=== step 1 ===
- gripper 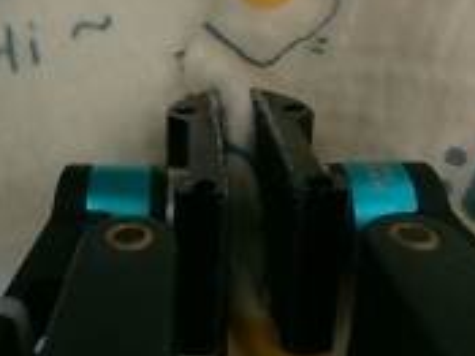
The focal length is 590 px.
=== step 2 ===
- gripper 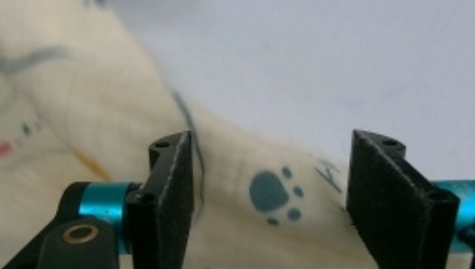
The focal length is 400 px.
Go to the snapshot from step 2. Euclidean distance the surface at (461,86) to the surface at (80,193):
19.6 cm
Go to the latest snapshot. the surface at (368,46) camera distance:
22.1 cm
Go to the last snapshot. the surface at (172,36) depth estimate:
22.6 cm
